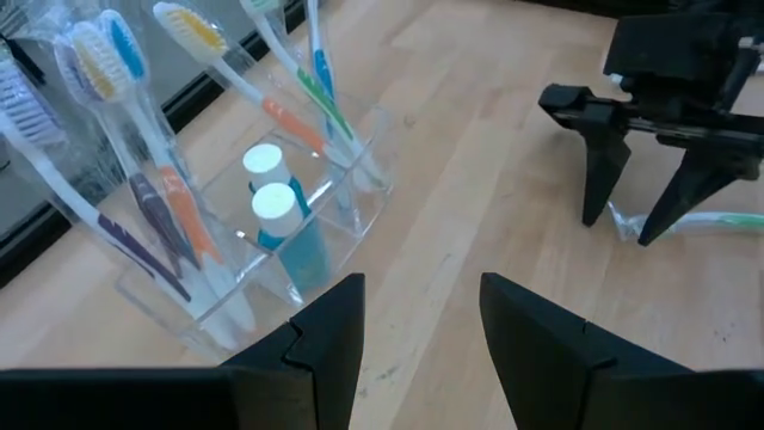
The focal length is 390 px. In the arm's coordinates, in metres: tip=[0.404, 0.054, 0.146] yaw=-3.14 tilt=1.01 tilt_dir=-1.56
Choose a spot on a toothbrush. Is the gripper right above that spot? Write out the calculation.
Toothbrush: at (108, 55)
Going straight down, the gripper lands at: (406, 406)
Offset right in the picture ~ -0.125 m
Offset up in the picture ~ 0.099 m
Picture right, in the arm's axes = (cos(yaw), sin(yaw)) = (cos(-3.14), sin(-3.14)) = (-1.000, -0.002)
Picture up, in the arm's axes = (-sin(yaw), cos(yaw)) = (0.002, -1.000)
Move = offset right * picture right + offset up * picture up = -0.125 * (-1.000, -0.002) + 0.099 * (0.002, -1.000) = (0.125, -0.099) m
Goal = tip + move = (0.404, 0.054) + (0.125, -0.099) = (0.529, -0.045) m
Length of the move = sqrt(0.125**2 + (-0.099)**2) = 0.159 m
Lined up (within 0.02 m)? 0.159 >= 0.02, so no
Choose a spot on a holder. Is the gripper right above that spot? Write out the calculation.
Holder: at (275, 288)
Going straight down, the gripper lands at: (406, 406)
Offset right in the picture ~ -0.077 m
Offset up in the picture ~ 0.056 m
Picture right, in the arm's axes = (cos(yaw), sin(yaw)) = (cos(-3.14), sin(-3.14)) = (-1.000, -0.002)
Picture up, in the arm's axes = (-sin(yaw), cos(yaw)) = (0.002, -1.000)
Move = offset right * picture right + offset up * picture up = -0.077 * (-1.000, -0.002) + 0.056 * (0.002, -1.000) = (0.077, -0.056) m
Goal = tip + move = (0.404, 0.054) + (0.077, -0.056) = (0.481, -0.002) m
Length of the move = sqrt(0.077**2 + (-0.056)**2) = 0.095 m
Lined up (within 0.02 m)? 0.095 >= 0.02, so no
